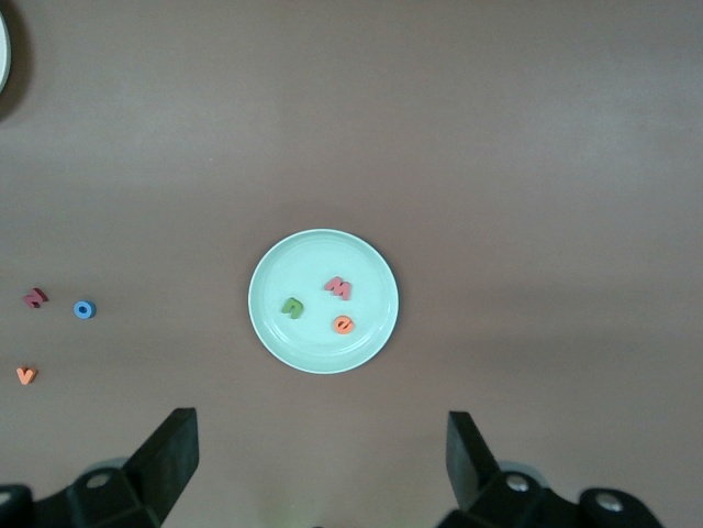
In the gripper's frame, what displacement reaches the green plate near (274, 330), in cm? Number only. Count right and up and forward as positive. (-9.6, -7.8, 41.7)
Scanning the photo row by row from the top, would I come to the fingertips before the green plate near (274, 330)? no
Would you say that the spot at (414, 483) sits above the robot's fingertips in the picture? no
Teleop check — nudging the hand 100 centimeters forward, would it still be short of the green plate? no
